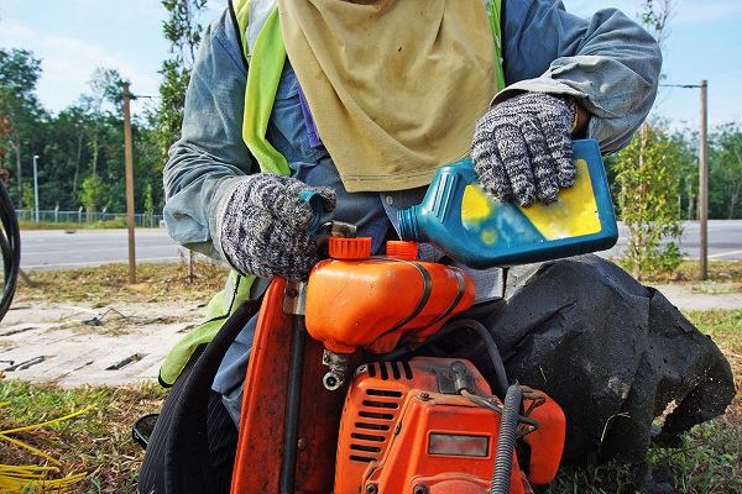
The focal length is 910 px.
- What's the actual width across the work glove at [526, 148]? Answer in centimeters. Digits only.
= 10.9
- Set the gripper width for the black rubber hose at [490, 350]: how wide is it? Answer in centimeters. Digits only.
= 1.1
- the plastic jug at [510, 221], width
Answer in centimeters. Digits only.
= 11.3
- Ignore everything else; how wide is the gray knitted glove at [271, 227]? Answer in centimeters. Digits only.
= 10.6
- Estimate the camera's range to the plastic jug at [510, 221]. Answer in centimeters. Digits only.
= 90.9
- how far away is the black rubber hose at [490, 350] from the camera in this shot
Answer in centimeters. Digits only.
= 99.8
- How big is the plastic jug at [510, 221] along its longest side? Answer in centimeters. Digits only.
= 21.2
